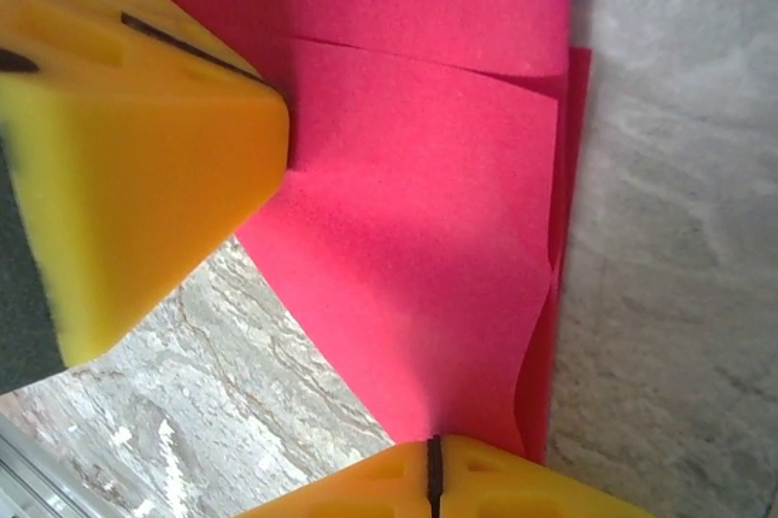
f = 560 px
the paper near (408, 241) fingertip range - 4.1 centimeters
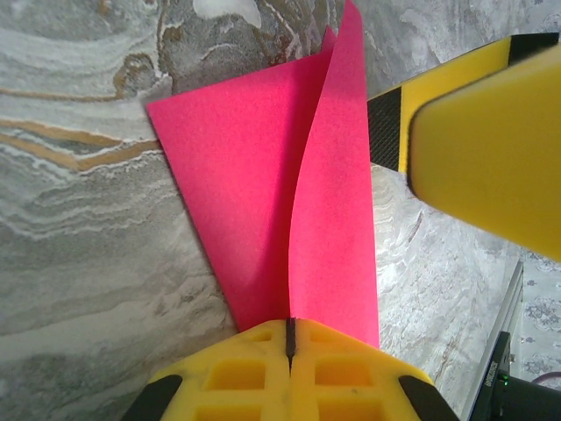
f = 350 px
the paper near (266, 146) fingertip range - 5.2 centimeters
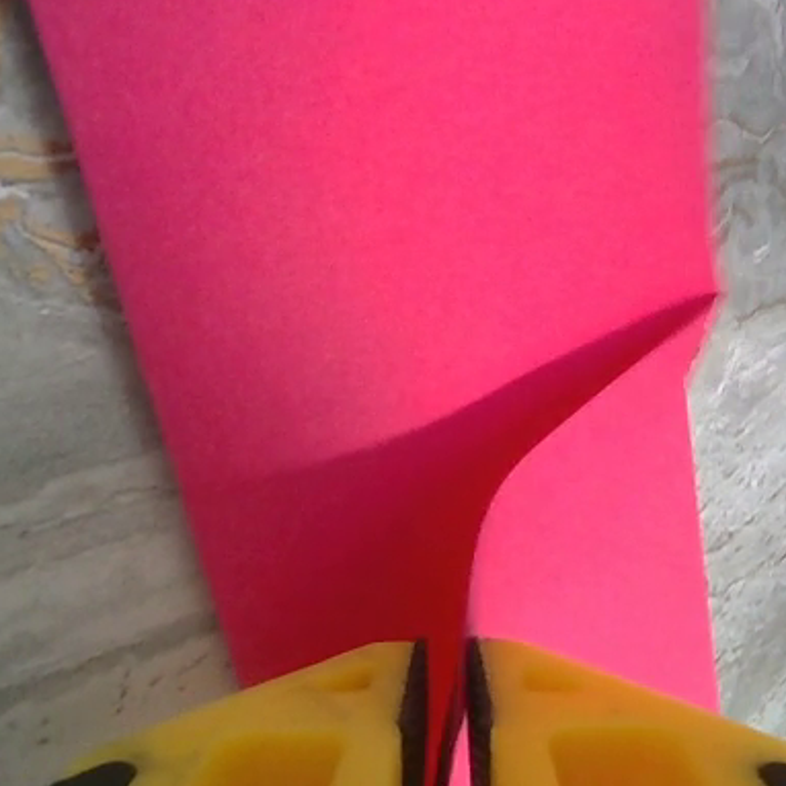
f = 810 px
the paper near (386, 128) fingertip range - 6.7 centimeters
